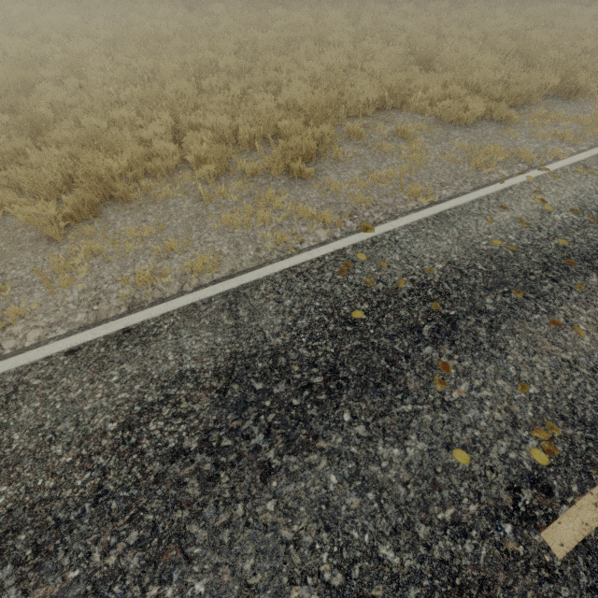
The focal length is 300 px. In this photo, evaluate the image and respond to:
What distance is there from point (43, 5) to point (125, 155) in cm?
1439

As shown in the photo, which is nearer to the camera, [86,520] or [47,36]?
[86,520]

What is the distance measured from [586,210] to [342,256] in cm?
411

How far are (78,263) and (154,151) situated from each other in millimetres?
3049

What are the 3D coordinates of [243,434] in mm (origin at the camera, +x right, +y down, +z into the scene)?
(-511, 1250, 2748)

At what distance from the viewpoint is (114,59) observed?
371 inches

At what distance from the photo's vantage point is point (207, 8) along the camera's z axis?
1127 cm

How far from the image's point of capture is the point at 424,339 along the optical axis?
3.35m

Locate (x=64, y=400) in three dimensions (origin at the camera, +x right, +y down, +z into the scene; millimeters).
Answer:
(-2330, 1005, 2965)

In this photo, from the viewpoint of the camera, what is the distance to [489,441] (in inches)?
107

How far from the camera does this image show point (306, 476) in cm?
254

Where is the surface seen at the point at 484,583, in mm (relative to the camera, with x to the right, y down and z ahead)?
(1334, 2046, 2150)

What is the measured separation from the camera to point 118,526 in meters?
2.34

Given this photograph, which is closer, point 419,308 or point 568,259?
point 419,308

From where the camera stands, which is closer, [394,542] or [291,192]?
[394,542]

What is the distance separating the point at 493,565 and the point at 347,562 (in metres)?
1.08

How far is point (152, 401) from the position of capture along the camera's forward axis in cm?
295

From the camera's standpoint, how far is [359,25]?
10859mm

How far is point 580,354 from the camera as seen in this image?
3.23m

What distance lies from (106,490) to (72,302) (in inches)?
98.6

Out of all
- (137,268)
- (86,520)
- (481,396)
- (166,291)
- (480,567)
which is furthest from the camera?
(137,268)

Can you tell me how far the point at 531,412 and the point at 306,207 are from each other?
405cm

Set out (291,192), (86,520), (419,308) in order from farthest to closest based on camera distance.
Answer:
(291,192), (419,308), (86,520)
